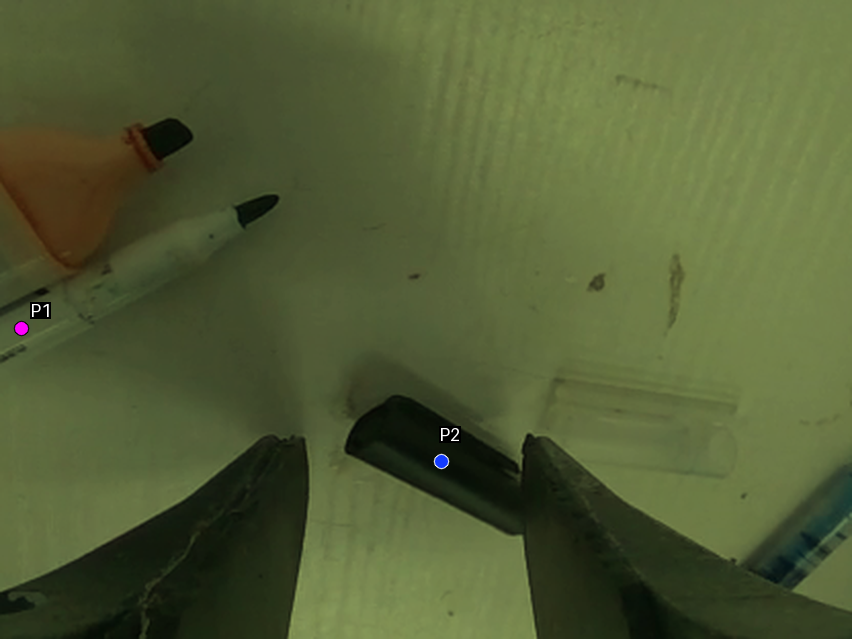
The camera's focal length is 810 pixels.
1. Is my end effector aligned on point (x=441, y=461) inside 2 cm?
yes
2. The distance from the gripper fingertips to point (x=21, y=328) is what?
6.9 cm
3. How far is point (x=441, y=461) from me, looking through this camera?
15.4 cm
